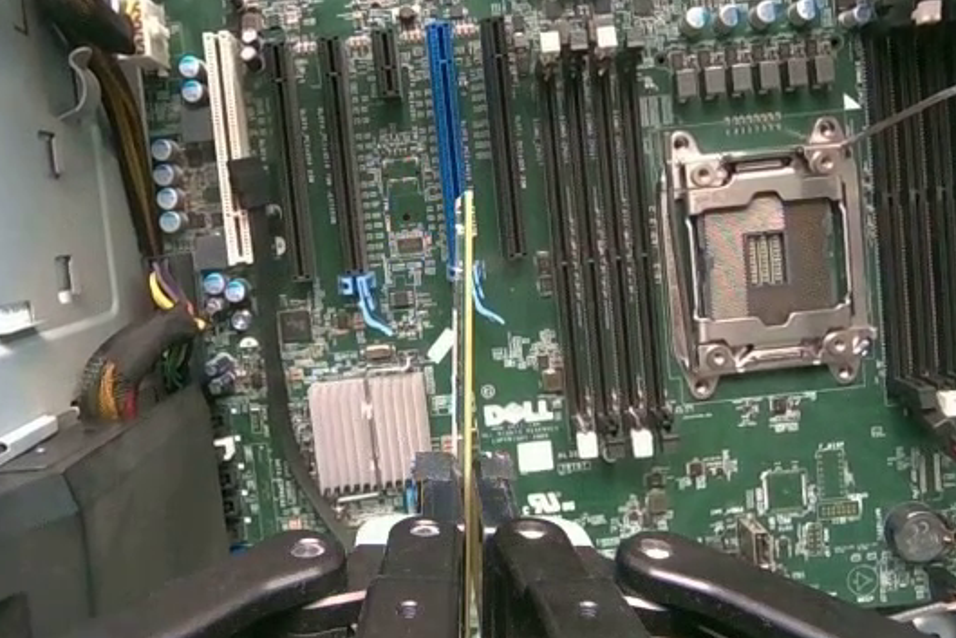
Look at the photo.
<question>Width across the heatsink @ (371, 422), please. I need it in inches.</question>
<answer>1.7 inches</answer>
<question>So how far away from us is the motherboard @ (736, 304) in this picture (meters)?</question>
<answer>0.270 meters</answer>
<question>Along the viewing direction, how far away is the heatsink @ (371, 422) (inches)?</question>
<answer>10.7 inches</answer>
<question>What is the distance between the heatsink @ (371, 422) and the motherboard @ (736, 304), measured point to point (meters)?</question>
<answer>0.146 meters</answer>
